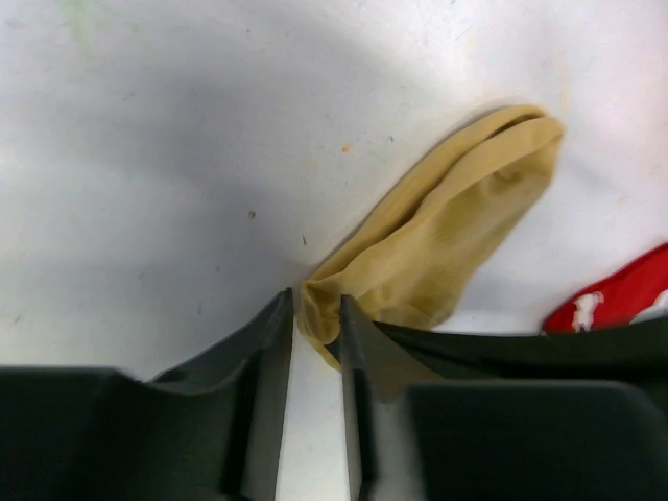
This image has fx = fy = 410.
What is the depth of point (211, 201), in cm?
13.5
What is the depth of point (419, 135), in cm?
17.2
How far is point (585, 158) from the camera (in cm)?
25.5
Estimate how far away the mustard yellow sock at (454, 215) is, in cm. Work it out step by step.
True size ≈ 15.3 cm
Edge pixels: (323, 355), (548, 117)
Apparent size = √((548 − 323)² + (355 − 117)²) = 328 px
Depth = focal length × true size / apparent size = 410 × 15.3 / 328 = 19.1 cm
